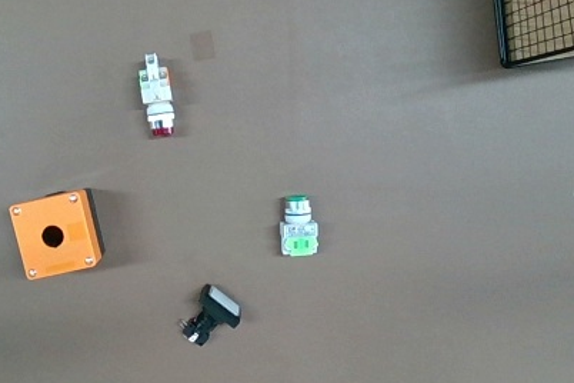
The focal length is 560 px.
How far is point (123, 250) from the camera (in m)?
0.61
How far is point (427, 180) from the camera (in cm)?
62.2
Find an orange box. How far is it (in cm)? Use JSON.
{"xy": [57, 229], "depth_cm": 55.4}
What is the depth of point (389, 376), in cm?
64.6
